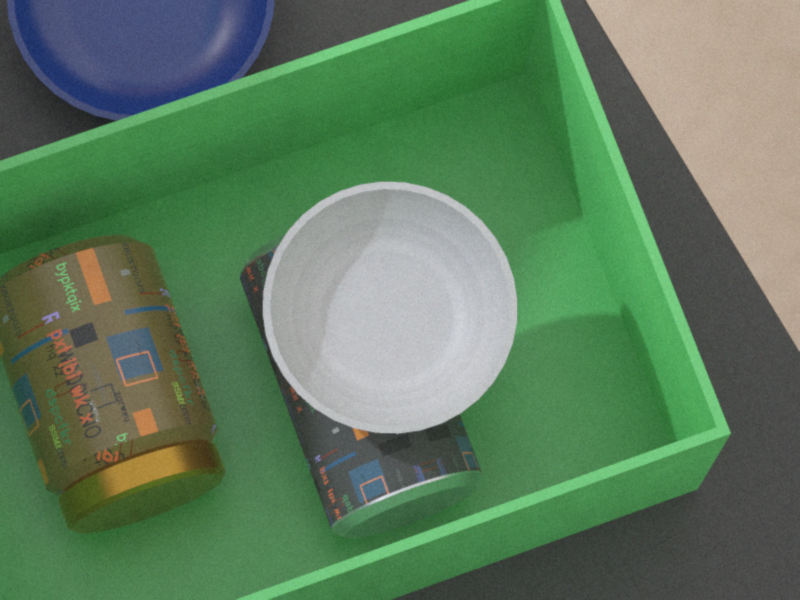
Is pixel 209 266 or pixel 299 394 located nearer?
pixel 299 394

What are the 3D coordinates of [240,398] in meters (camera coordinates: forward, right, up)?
(1.444, -0.068, -0.042)

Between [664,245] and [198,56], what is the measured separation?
217mm

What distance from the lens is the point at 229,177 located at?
146.6 centimetres

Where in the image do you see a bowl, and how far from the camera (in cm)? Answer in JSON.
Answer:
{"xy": [390, 307], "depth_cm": 138.1}

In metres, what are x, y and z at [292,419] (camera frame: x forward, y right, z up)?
(1.405, -0.044, -0.049)

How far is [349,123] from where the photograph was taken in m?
1.457

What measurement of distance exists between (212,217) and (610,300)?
6.85 inches

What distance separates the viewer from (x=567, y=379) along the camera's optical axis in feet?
4.753

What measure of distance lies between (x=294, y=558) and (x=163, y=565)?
55 millimetres

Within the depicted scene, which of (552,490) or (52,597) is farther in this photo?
(52,597)

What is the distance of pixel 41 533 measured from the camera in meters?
1.428

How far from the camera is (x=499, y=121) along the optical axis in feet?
4.839

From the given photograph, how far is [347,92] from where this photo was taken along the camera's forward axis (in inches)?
55.56

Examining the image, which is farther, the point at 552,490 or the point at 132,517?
the point at 132,517

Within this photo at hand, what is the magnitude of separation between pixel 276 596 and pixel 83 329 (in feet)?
0.477

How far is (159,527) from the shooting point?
56.30 inches

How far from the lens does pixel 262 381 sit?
4.743 feet
